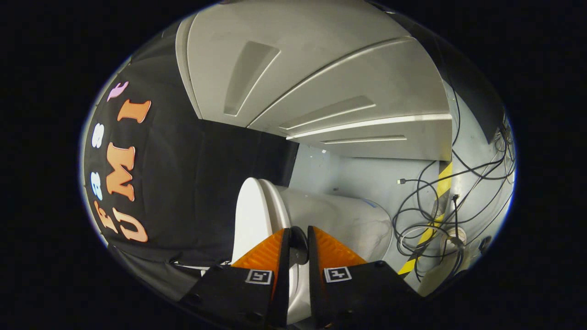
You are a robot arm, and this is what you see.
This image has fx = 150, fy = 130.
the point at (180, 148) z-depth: 665 mm
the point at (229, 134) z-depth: 830 mm
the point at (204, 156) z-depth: 775 mm
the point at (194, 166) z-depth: 747 mm
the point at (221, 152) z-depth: 832 mm
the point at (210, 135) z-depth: 760 mm
